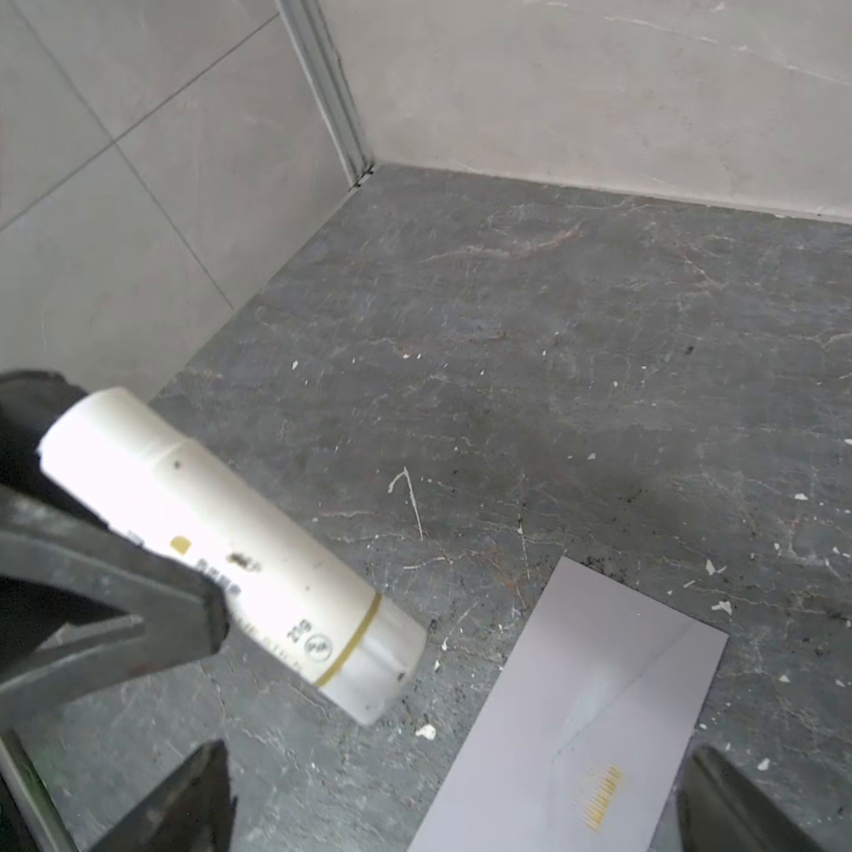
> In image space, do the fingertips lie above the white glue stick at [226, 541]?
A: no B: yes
A
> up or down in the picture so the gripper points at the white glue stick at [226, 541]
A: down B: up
B
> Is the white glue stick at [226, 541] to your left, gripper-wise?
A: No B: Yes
B
